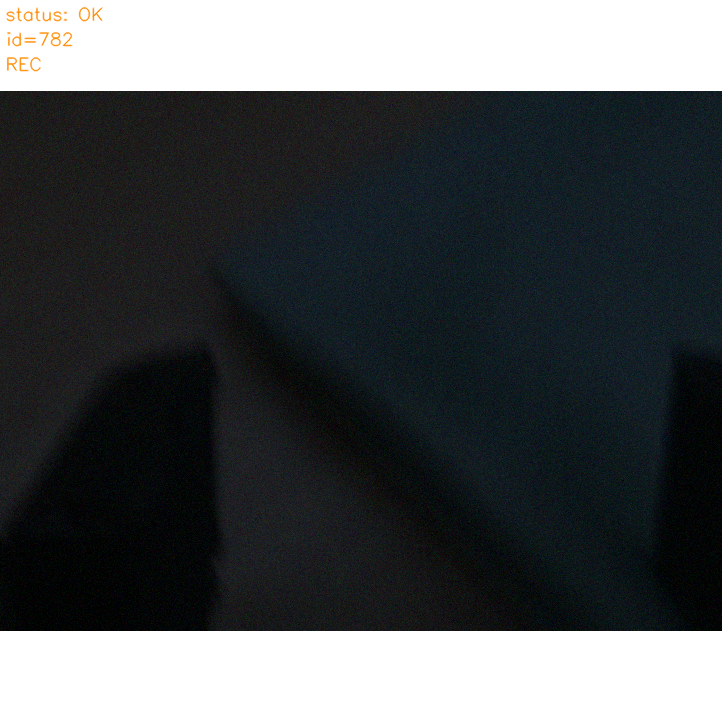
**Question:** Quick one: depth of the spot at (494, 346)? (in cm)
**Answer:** 13.1 centimetres

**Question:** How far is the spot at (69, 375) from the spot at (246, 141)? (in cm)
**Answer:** 4.6 centimetres

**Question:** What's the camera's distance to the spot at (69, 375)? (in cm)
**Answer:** 13.4 centimetres

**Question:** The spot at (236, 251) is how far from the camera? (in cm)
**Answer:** 13.8 centimetres

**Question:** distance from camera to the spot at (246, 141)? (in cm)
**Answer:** 15.5 centimetres

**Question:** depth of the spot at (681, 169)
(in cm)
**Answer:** 15.5 centimetres

